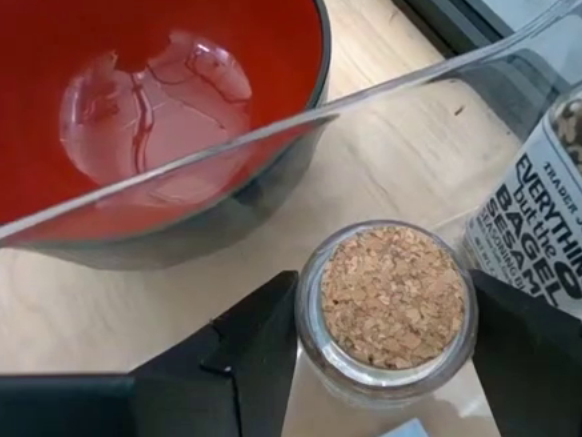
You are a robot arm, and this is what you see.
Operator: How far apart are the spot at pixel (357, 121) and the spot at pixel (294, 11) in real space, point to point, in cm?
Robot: 6.4 cm
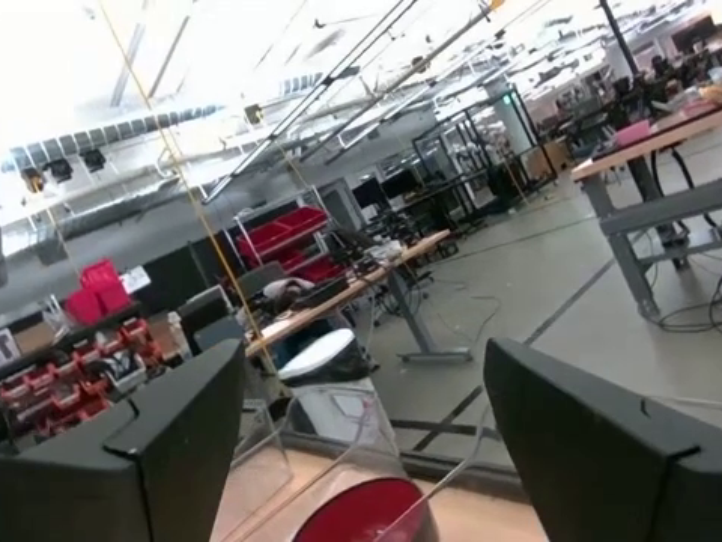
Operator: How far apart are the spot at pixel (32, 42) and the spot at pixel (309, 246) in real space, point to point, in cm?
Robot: 270.1 cm
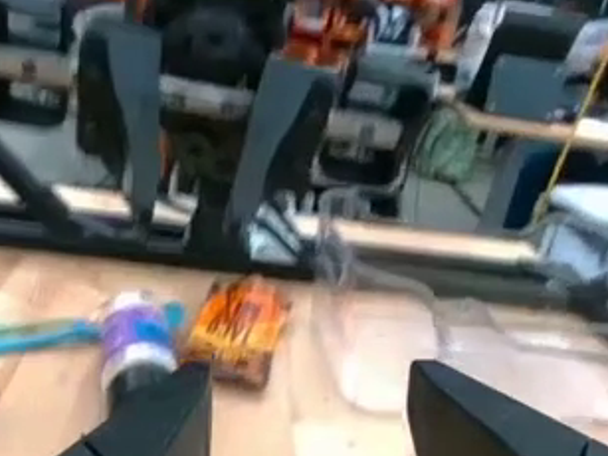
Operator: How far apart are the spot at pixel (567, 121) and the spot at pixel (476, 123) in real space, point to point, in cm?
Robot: 31.3 cm
